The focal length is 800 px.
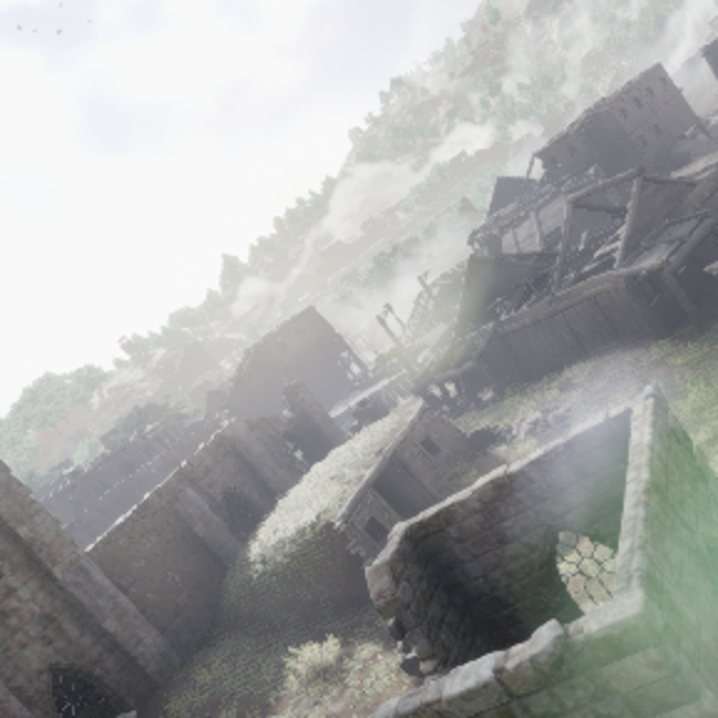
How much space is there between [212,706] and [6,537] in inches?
329

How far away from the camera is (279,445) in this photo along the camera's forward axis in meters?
37.8

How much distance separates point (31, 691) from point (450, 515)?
16.2 meters

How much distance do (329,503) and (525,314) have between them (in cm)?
1731

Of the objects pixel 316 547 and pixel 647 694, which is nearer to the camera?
pixel 647 694

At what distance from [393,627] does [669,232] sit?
26.4 m

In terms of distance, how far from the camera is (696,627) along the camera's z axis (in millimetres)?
8937

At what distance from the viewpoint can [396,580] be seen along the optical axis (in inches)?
569

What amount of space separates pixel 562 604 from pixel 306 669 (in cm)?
1058

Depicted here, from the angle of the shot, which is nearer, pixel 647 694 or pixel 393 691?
pixel 647 694

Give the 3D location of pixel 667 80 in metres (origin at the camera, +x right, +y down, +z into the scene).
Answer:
(26.60, -23.88, 65.13)

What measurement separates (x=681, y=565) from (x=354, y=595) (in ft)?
54.7

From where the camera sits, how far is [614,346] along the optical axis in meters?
35.5

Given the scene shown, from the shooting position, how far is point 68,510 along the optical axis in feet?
196

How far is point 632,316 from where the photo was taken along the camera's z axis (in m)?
33.9

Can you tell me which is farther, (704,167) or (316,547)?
(704,167)

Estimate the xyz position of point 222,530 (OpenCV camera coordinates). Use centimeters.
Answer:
(-506, 677, 3250)

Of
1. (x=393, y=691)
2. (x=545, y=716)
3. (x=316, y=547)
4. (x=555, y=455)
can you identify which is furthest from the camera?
(x=316, y=547)

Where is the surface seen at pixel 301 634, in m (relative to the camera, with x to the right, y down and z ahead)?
(-1.60, 8.70, 25.53)

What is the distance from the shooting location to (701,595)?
9612 mm

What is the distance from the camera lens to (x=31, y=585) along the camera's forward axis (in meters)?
26.5

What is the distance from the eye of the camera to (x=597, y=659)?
327 inches

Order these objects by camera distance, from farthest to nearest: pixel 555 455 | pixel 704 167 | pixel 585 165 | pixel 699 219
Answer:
pixel 585 165, pixel 704 167, pixel 699 219, pixel 555 455
